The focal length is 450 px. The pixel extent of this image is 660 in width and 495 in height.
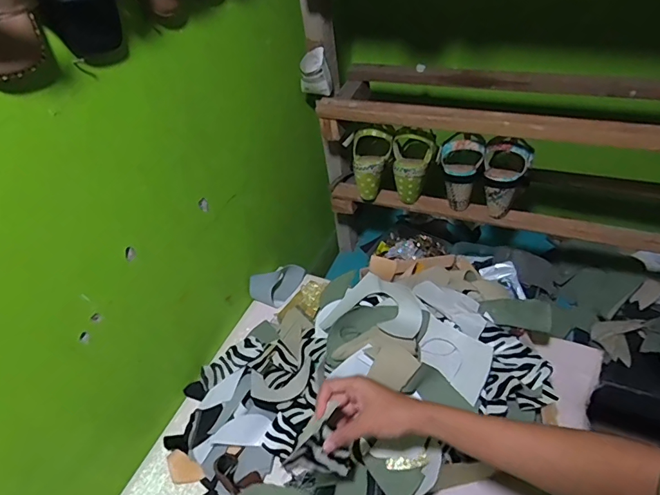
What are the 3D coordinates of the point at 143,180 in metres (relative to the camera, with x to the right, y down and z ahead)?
(-0.248, -0.089, 0.604)

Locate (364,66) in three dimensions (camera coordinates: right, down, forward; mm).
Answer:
(75, -388, 971)

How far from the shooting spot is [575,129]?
0.70 metres

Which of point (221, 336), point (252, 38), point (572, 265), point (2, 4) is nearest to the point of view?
point (2, 4)

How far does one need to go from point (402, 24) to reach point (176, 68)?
2.471 ft

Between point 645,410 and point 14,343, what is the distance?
103.8cm

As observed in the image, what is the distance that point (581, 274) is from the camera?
984 millimetres

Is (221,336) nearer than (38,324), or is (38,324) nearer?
(38,324)

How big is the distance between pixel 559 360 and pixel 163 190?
2.226ft

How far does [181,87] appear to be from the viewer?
62.3 centimetres

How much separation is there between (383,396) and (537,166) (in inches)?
27.82

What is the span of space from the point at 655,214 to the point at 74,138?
3.882ft

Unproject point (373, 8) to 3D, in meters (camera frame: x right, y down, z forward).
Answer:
(0.106, -0.587, 1.106)

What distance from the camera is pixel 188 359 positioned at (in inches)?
30.50

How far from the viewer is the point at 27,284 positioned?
1.598 feet

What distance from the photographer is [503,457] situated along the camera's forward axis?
1.433 feet

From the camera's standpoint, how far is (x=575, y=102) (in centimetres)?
92.5

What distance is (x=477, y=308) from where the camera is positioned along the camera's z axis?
707mm

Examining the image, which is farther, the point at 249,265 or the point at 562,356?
the point at 249,265

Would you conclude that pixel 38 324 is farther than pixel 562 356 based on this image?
No

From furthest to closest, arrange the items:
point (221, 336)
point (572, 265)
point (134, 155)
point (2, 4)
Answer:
point (572, 265)
point (221, 336)
point (134, 155)
point (2, 4)

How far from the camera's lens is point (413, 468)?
585mm

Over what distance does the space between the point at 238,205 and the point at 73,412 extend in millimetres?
406
